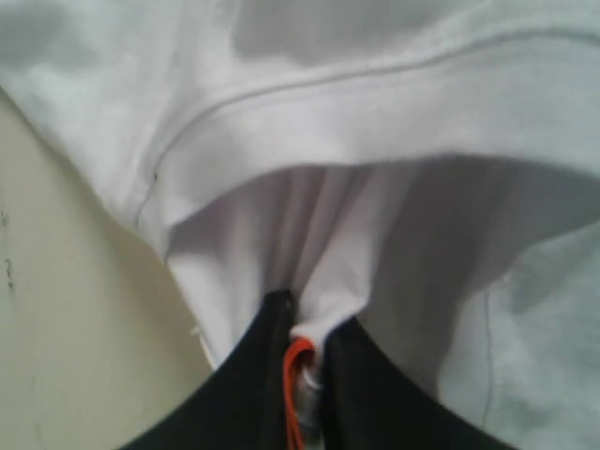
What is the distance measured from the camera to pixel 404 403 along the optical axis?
0.069 meters

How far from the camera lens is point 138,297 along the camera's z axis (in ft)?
0.613

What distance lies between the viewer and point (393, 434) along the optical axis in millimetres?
61

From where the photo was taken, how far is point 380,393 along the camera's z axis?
73mm

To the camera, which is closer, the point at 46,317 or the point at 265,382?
the point at 265,382

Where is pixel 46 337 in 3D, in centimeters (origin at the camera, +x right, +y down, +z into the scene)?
(-11.1, 5.9, 20.6)

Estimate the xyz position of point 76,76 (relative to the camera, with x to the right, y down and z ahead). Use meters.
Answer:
(-0.087, -0.050, 0.182)

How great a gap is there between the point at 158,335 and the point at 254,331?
10.5cm

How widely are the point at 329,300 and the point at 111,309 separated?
0.397 feet

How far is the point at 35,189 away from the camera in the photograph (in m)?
0.201

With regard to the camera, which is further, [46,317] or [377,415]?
[46,317]

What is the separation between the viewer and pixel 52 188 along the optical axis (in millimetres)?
199

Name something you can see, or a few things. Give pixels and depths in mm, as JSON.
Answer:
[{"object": "orange tag", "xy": [295, 370], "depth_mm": 88}]

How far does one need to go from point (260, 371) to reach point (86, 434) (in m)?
0.163

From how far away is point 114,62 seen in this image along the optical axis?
0.585 ft

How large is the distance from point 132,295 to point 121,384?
0.038 m

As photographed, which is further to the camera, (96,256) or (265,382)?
(96,256)

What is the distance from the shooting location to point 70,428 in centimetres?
20.3
